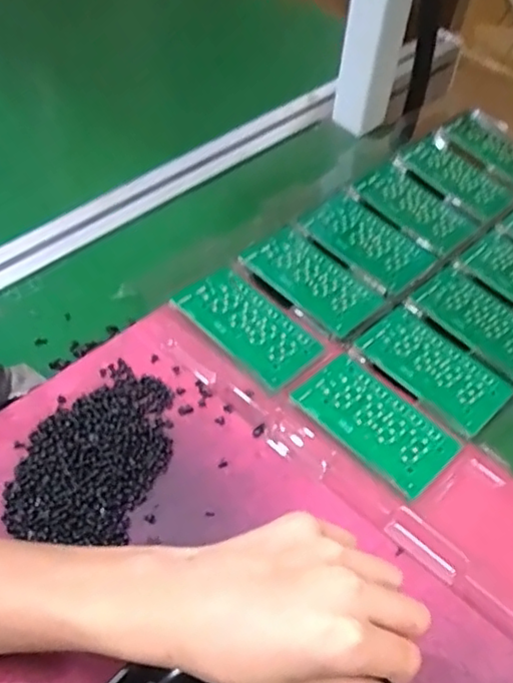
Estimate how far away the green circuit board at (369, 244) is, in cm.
52.3
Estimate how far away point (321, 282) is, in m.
0.485
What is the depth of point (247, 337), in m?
0.453
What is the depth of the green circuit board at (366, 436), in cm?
42.3
